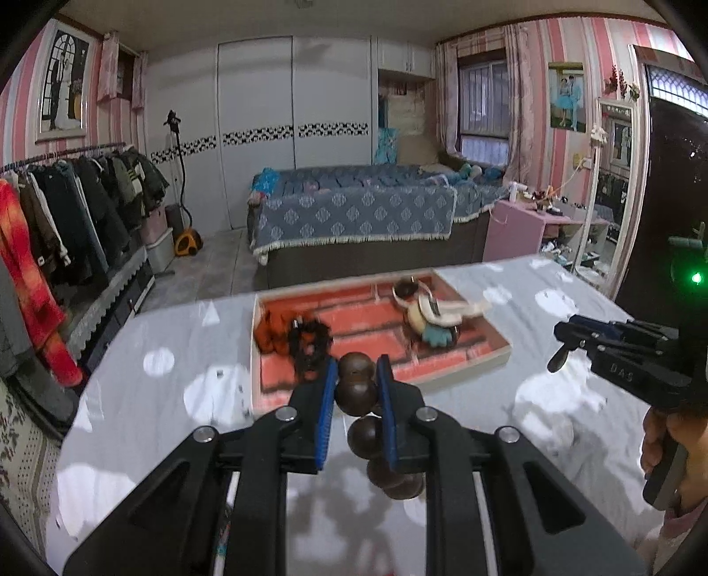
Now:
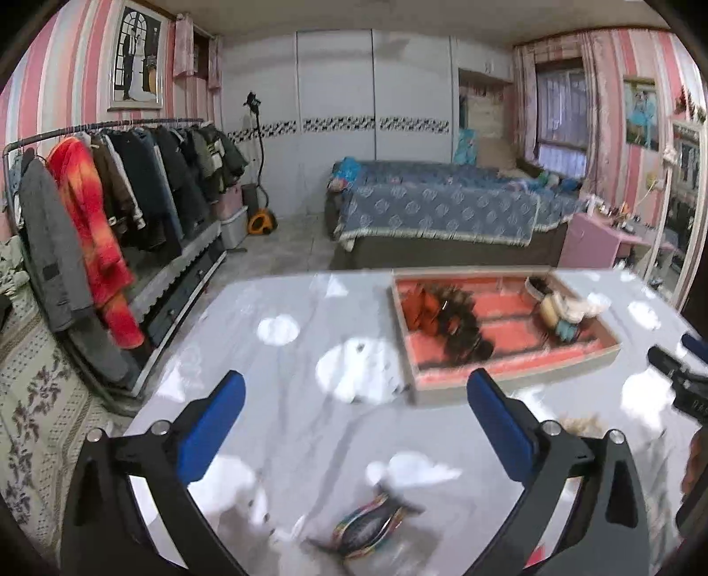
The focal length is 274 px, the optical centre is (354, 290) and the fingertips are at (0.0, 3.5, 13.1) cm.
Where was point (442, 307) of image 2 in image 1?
[291, 327]
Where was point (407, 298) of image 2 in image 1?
[257, 322]
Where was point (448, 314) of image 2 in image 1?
[296, 334]
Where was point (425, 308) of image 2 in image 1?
[272, 331]
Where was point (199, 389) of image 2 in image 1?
[100, 420]
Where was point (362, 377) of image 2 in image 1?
[219, 401]
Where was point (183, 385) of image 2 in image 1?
[90, 417]
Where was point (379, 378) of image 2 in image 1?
[231, 401]
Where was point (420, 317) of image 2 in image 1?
[271, 340]
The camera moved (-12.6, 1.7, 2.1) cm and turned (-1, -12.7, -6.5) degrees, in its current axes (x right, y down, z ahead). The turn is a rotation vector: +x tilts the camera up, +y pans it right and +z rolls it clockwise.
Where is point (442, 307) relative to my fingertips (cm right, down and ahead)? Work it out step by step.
Match in image 1: (291, 327)
Lens distortion: small
With the camera's turn undone = (291, 327) rotated by (1, 12.7, 6.5) degrees = (349, 317)
Shift in x = 349 - 442 = -93 px
Pixels from centre = 349 - 354 = -5 px
Depth = (focal length × move right - pixels from centre × move ahead) / shift = (274 × (-12.6) - (-5) × 2.1) / (-93) = (-3452.4 - (-10.5)) / (-93) = -3441.9 / (-93) = 37.0 cm
Right of the camera ≈ 12.3 cm
Down from the camera ≈ 2.3 cm
From the fingertips = (right, down, depth) - fingertips = (12.3, 2.3, 37.0) - (0.0, 3.5, 13.1) = (12.3, -1.2, 23.9) cm
Between the fingers? no
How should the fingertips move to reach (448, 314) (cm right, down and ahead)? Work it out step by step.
Match in image 1: (296, 334)
Lens distortion: small
With the camera's turn undone = (296, 334) rotated by (1, 12.7, 6.5) degrees = (353, 325)
Shift in x = 353 - 448 = -95 px
Pixels from centre = 353 - 354 = -1 px
Depth = (focal length × move right - pixels from centre × move ahead) / shift = (274 × (-12.6) - (-1) × 2.1) / (-95) = (-3452.4 - (-2.1)) / (-95) = -3450.3 / (-95) = 36.3 cm
Right of the camera ≈ 12.9 cm
Down from the camera ≈ 3.3 cm
From the fingertips = (right, down, depth) - fingertips = (12.9, 3.3, 36.3) - (0.0, 3.5, 13.1) = (12.9, -0.2, 23.2) cm
Between the fingers? no
